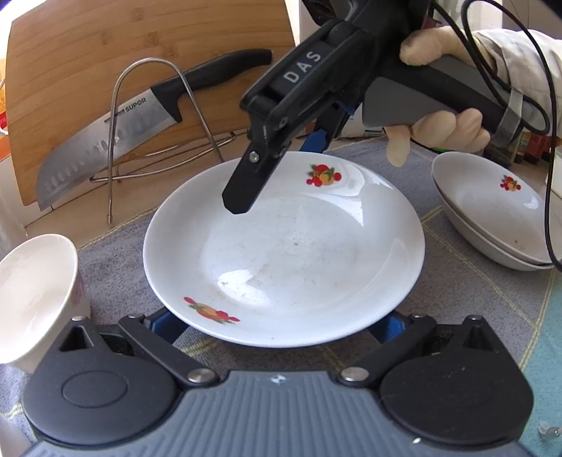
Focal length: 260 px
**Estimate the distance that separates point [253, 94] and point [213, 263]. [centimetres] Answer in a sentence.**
In the real scene, point [253, 94] and point [213, 263] are separated by 10.6 centimetres, point to point.

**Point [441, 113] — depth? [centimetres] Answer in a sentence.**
The depth of point [441, 113] is 12.7 centimetres.

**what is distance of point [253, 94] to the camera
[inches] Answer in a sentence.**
In this image, the depth of point [253, 94] is roughly 4.3 inches.

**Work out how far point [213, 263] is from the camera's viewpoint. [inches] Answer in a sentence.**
The estimated depth of point [213, 263] from the camera is 6.6 inches.

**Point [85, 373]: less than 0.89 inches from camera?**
No.

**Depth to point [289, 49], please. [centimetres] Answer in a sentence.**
The z-distance from the camera to point [289, 49] is 27.5 centimetres.

